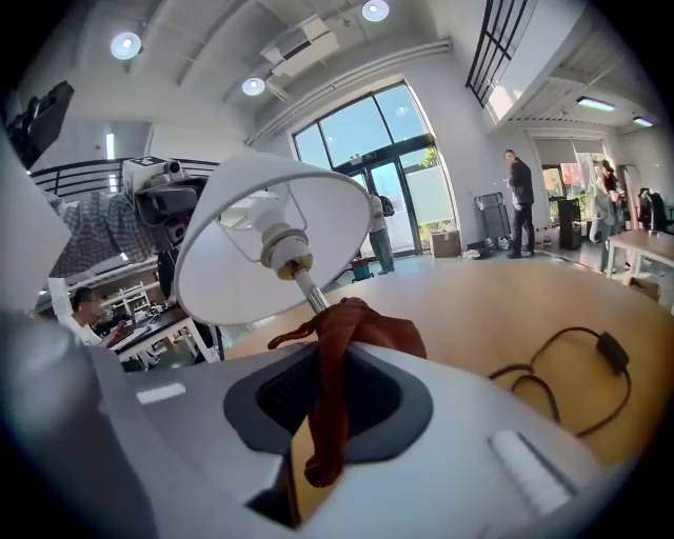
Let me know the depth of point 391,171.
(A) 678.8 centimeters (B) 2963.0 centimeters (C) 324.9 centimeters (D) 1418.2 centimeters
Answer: (C) 324.9 centimeters
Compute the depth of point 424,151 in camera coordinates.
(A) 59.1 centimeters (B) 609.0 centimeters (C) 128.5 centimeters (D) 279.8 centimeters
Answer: (D) 279.8 centimeters
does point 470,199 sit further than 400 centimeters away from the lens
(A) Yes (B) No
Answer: (B) No
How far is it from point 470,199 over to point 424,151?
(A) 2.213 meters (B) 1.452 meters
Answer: (B) 1.452 meters
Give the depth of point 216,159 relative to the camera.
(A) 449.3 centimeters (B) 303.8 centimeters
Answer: (B) 303.8 centimeters
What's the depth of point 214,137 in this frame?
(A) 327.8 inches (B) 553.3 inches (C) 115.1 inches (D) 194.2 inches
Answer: (C) 115.1 inches
